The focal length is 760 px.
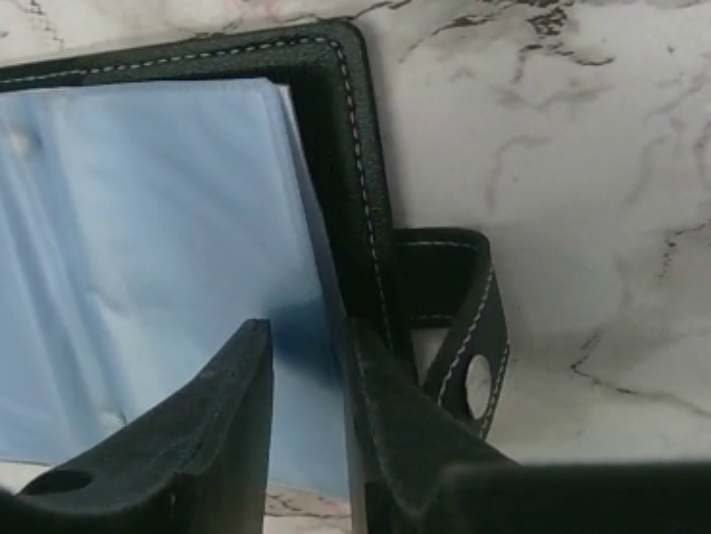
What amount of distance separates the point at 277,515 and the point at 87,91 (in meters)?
0.11

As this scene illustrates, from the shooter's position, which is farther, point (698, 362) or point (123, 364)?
point (123, 364)

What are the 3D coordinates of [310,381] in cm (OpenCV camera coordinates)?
(-0.9, 2.3, 15.5)

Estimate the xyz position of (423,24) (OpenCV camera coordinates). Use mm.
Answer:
(12, -41, 127)

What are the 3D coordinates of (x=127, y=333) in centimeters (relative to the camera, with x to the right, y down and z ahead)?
(-5.1, 1.5, 16.9)

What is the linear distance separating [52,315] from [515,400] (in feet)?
0.35

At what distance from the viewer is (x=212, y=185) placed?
0.461ft

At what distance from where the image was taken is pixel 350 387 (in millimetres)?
110

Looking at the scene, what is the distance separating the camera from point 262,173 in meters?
0.14

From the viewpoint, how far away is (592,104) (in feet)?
0.41

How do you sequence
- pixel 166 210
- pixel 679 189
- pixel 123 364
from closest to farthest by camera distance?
pixel 679 189
pixel 166 210
pixel 123 364

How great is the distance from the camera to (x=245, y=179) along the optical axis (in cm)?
13.7

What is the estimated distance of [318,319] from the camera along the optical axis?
146 mm

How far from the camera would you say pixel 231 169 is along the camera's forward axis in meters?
0.14

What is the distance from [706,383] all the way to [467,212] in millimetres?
55

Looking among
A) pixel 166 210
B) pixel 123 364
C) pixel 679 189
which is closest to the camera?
pixel 679 189

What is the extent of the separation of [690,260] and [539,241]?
2.6 centimetres

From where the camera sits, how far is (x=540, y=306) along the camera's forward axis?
5.71 inches

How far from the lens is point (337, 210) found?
0.14 m

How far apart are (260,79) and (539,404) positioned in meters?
0.09

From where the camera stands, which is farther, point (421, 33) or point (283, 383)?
point (283, 383)

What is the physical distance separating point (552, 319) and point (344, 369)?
0.05 meters

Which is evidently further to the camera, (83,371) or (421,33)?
(83,371)
